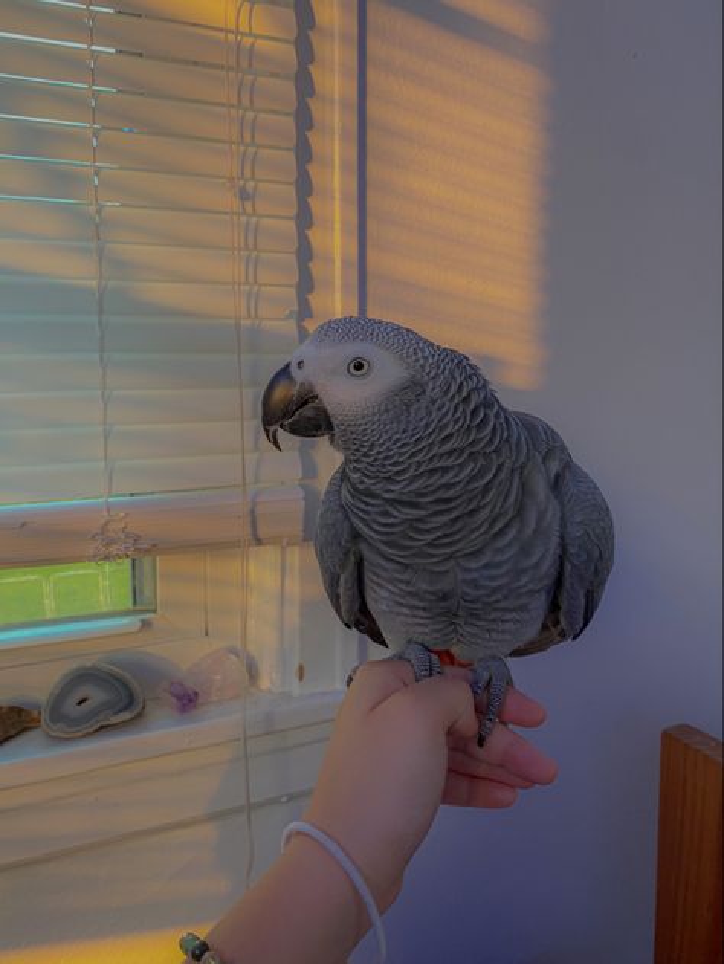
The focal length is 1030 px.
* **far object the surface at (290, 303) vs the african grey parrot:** the surface at (290, 303)
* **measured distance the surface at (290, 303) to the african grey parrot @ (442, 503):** 18 cm
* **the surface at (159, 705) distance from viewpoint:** 63 cm
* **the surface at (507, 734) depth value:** 56 cm
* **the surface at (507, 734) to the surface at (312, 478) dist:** 19 cm
